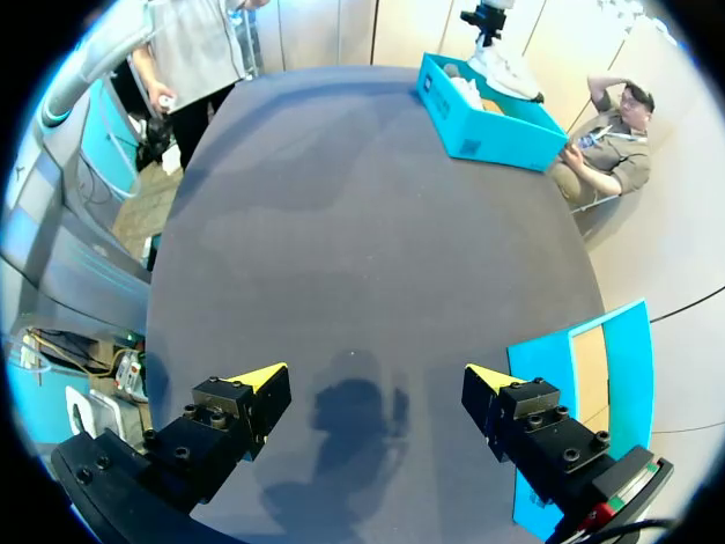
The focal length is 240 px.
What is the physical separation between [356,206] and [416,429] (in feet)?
1.218

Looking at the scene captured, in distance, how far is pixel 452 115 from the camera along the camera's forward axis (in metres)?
0.424

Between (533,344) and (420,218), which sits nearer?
(533,344)

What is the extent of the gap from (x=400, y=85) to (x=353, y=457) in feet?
3.090

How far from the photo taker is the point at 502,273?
377 millimetres

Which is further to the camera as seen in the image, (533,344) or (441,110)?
(441,110)

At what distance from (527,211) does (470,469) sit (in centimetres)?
51.7

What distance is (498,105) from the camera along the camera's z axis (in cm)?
59.1

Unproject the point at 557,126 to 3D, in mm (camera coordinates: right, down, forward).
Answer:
(483, -377, 381)

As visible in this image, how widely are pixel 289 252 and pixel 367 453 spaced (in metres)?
0.326

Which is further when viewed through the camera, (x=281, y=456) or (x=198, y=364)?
(x=198, y=364)

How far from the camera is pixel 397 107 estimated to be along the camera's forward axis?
1.811 ft

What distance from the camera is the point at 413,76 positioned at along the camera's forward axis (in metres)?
0.651

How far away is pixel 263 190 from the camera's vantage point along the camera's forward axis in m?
0.430

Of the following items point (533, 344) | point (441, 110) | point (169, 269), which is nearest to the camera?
point (533, 344)

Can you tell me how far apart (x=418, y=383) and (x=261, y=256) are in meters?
0.311

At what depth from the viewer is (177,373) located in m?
0.297

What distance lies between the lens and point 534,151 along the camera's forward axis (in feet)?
1.395

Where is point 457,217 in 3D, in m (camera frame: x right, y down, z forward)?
(0.173, -0.102, 0.416)

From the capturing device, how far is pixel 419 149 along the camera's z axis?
482 millimetres

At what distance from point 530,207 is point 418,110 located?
15.36 inches

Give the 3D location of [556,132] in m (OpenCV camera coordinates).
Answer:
(0.482, -0.363, 0.392)

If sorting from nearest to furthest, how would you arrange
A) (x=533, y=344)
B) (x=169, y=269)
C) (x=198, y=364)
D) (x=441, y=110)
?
1. (x=533, y=344)
2. (x=198, y=364)
3. (x=169, y=269)
4. (x=441, y=110)
